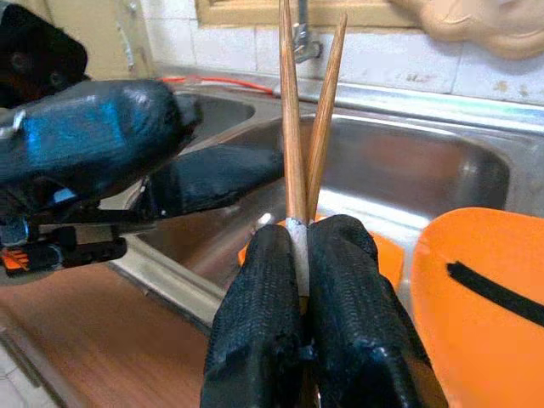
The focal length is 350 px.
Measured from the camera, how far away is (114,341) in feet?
0.685

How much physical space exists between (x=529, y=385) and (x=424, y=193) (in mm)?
355

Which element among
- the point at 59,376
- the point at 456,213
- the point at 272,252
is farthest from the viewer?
the point at 456,213

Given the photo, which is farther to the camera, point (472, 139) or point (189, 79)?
point (189, 79)

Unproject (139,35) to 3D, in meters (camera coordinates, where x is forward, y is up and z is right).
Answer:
(0.820, 0.397, -0.321)

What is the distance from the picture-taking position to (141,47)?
0.822m

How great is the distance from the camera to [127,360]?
0.646 feet

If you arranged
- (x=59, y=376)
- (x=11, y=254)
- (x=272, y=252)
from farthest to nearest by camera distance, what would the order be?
(x=59, y=376)
(x=11, y=254)
(x=272, y=252)

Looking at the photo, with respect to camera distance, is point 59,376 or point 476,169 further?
point 476,169

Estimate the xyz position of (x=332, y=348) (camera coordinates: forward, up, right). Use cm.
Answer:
(6.0, -2.6, 1.1)

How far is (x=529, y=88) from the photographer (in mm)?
456

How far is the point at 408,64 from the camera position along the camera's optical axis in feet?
1.741

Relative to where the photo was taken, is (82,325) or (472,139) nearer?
(82,325)

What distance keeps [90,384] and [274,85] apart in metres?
0.594

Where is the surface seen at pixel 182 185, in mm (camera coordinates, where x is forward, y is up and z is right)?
(148, 6, -39)

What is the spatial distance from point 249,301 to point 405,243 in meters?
0.479

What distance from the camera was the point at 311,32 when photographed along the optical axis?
0.591m

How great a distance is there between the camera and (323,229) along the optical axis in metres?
0.092

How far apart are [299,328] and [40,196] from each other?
0.253 ft

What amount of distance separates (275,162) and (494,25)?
1.456 ft

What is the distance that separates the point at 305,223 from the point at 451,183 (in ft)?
1.382

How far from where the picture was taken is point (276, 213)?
1.866 feet

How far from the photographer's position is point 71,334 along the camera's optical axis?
215 mm
